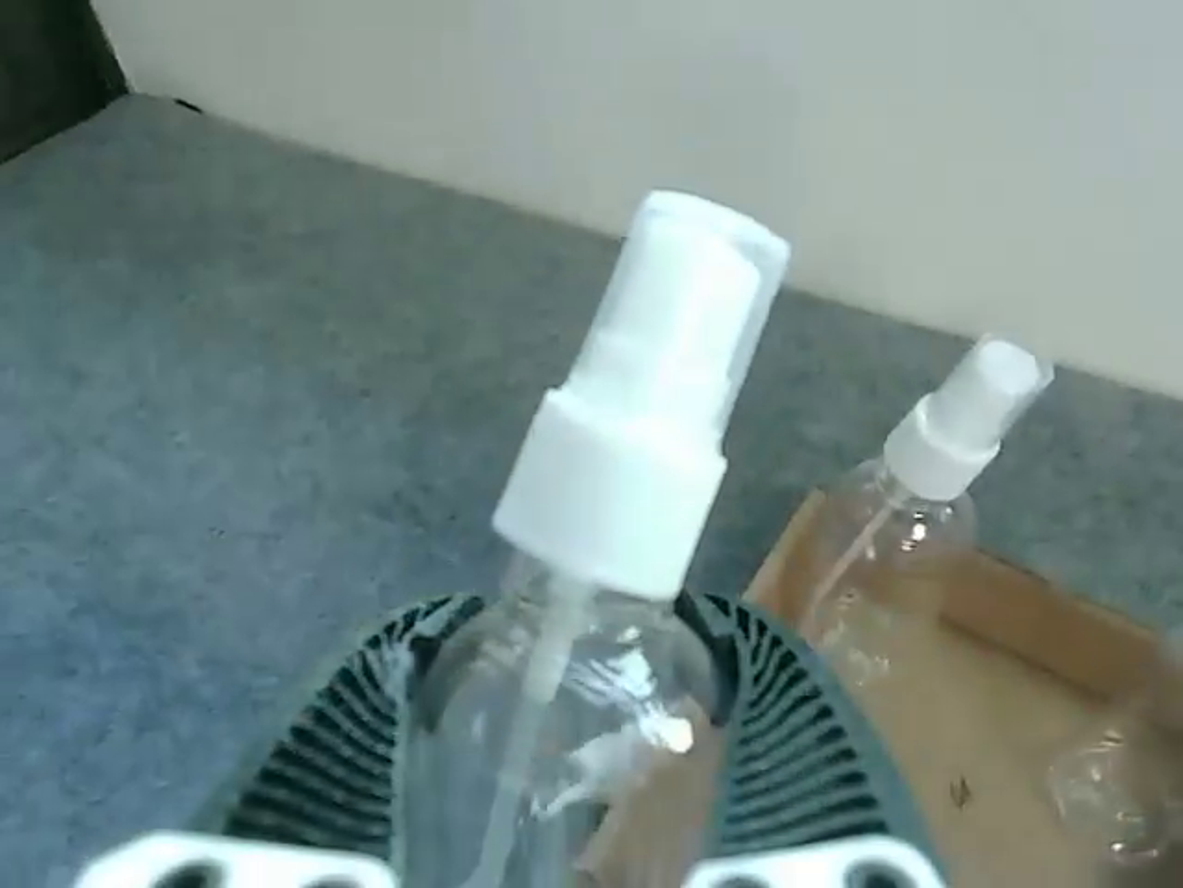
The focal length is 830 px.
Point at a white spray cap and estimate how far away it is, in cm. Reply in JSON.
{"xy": [943, 444], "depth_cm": 20.5}
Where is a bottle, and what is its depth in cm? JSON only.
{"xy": [897, 518], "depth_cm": 23.1}
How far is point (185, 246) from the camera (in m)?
0.482
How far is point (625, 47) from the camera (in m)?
0.390
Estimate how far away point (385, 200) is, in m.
0.497
